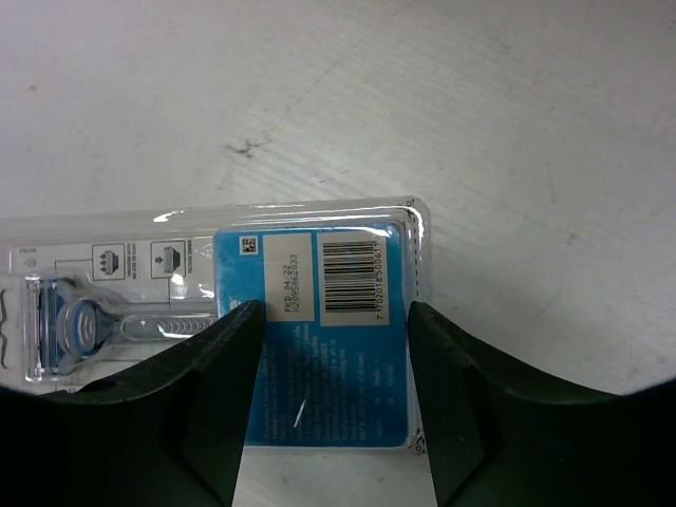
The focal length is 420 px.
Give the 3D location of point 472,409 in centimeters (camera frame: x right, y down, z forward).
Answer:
(2.5, 2.9, 7.6)

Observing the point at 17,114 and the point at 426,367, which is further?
the point at 17,114

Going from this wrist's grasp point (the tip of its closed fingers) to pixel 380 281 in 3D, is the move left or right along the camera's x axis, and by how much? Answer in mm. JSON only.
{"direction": "right", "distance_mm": 18}

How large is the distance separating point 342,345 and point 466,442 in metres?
0.066

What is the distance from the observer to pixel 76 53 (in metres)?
0.190

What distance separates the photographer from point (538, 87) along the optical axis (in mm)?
165

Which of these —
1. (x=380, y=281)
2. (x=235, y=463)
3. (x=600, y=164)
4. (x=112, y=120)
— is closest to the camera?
(x=235, y=463)

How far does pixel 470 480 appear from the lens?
78 mm

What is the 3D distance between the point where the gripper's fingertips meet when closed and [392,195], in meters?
0.053

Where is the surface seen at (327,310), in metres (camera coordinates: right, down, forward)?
(-0.003, 0.020, 0.142)

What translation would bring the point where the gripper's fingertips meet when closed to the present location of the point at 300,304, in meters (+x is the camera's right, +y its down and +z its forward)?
(-0.009, -0.001, -0.007)

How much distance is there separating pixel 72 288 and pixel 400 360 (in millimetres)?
140

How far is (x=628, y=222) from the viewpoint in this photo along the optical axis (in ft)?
0.521

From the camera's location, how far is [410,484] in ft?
0.542

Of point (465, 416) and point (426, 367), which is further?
point (426, 367)

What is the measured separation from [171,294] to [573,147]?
17.6cm

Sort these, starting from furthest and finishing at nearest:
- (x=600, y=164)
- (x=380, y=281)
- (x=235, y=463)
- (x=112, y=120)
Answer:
(x=112, y=120)
(x=600, y=164)
(x=380, y=281)
(x=235, y=463)

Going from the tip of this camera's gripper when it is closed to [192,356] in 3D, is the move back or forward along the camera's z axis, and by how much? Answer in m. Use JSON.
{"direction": "back", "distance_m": 0.057}

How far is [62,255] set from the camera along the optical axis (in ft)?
0.613

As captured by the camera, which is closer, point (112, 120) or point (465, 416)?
point (465, 416)

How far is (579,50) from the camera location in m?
0.163

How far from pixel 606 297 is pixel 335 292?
4.18 inches

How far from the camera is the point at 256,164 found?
0.177 meters

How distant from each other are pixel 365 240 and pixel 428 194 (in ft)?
0.142

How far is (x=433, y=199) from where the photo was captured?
168 mm

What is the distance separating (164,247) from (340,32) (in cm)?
12.0

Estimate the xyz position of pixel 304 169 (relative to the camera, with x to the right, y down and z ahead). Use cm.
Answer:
(-1.3, -3.5, 17.5)
